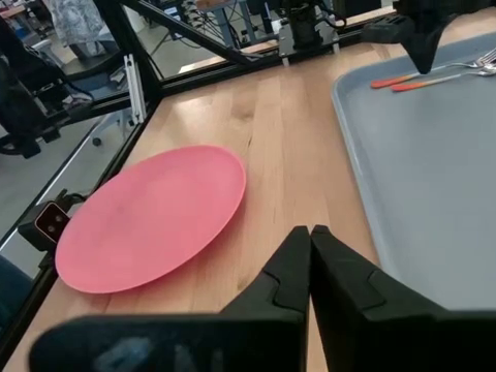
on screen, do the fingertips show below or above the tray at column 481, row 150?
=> The fingertips appear below the tray at column 481, row 150 in the frame.
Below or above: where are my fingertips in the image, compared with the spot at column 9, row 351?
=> The fingertips appear above the spot at column 9, row 351 in the image.
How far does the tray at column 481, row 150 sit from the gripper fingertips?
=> Something like 12.8 in.
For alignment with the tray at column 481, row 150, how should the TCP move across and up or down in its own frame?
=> It's 8.1 in right and 1.4 in down.
